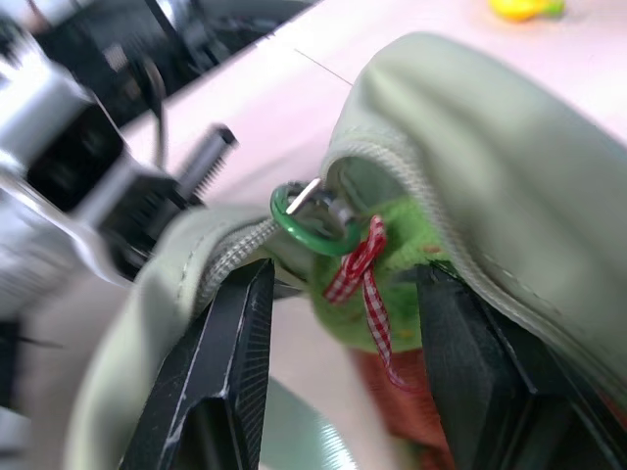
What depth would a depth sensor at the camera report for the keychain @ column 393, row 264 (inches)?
3.8
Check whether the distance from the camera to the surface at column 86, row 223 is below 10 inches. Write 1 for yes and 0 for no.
1
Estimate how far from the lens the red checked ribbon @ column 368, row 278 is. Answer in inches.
3.8
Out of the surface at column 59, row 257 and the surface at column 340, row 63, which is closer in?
surface at column 59, row 257
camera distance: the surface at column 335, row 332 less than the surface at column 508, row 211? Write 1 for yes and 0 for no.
0
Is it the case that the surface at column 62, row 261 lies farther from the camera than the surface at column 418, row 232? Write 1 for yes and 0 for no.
1
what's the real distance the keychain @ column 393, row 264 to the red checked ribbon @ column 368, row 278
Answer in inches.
0.3
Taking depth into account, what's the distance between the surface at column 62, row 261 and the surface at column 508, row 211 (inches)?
8.8
